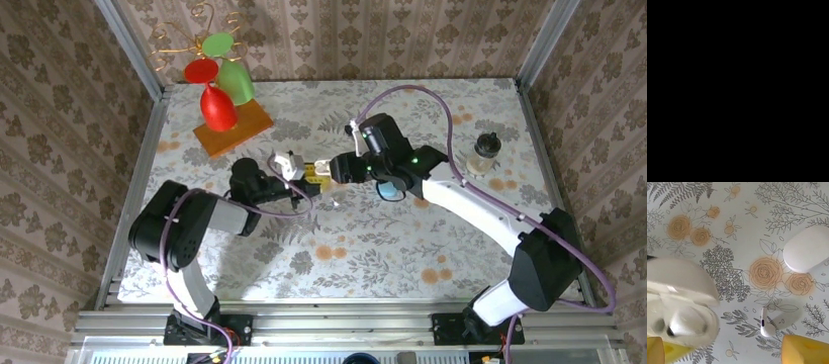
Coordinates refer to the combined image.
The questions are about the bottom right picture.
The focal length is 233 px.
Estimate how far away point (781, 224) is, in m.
0.292
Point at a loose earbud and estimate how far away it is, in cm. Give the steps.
Location: (767, 325)
Edge pixels: (766, 307), (768, 337)
Span in the image = sqrt((768 - 766)^2 + (337 - 307)^2) = 30 px
Physical span ≈ 3.3 cm
Depth = focal length * physical span / span in the image = 233 * 3.3 / 30 = 25.6 cm
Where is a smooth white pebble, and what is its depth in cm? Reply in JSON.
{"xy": [810, 248], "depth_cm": 24.6}
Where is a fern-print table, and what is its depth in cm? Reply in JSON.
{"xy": [813, 188], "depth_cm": 29.0}
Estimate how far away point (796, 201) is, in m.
0.293
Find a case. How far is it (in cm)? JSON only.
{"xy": [674, 289], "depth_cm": 10.8}
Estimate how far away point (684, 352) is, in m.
0.125
